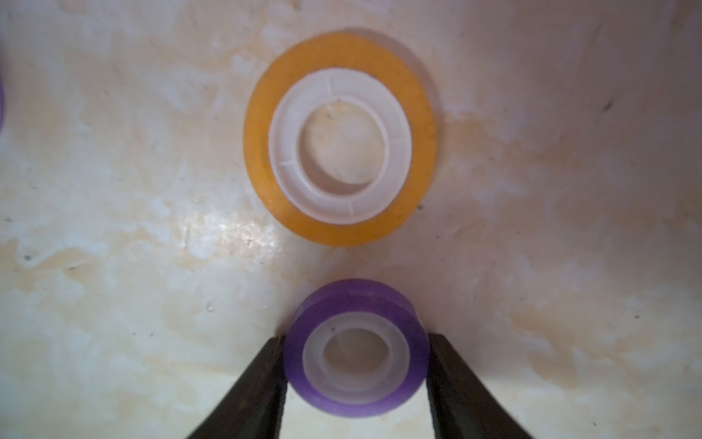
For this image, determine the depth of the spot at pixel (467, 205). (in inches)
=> Around 3.3 inches
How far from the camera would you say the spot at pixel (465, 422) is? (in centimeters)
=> Around 6.8 centimeters
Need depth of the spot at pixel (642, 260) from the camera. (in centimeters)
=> Around 9.0 centimeters
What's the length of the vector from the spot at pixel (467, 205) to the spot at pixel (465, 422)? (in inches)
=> Around 2.3 inches
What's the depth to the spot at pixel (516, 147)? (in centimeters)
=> Around 7.9 centimeters
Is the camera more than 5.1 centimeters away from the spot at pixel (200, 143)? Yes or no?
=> Yes
